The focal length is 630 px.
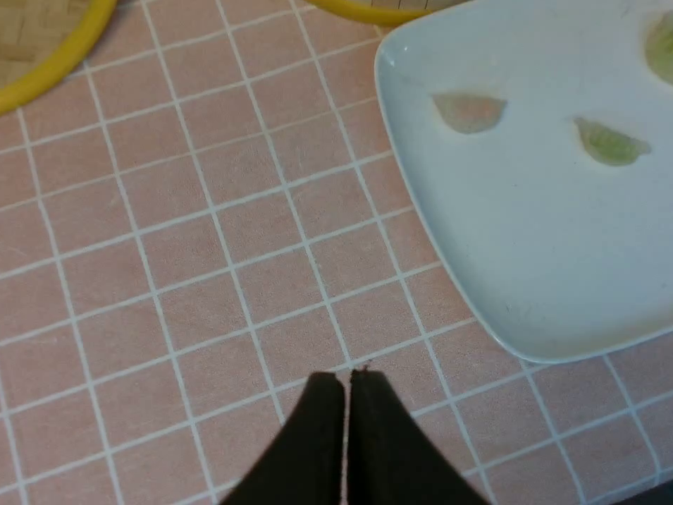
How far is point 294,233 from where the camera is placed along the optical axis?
15.56 inches

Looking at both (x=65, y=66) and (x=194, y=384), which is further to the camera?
(x=65, y=66)

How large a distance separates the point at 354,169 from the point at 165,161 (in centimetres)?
12.0

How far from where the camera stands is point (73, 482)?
349 millimetres

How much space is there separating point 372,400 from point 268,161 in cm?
32.1

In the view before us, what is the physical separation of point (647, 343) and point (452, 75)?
20.8cm

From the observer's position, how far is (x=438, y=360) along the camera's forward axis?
0.376 meters

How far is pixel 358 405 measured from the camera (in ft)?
0.331

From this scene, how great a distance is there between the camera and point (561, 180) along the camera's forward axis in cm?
40.7

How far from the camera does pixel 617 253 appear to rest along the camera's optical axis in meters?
0.395

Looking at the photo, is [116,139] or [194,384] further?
[116,139]

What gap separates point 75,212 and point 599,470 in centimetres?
34.5

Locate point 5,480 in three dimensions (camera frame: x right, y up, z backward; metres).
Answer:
(-0.181, -0.125, -0.348)

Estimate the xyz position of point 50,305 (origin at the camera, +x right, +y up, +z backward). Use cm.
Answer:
(-16.9, -3.1, -37.6)

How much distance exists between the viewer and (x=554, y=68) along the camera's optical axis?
0.428m

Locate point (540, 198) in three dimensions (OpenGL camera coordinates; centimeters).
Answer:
(12.8, 3.4, -40.3)

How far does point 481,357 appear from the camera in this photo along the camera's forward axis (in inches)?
14.86

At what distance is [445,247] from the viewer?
1.276 ft

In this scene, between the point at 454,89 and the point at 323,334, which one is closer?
the point at 323,334

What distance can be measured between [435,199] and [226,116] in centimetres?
14.6

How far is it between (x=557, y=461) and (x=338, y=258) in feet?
0.564
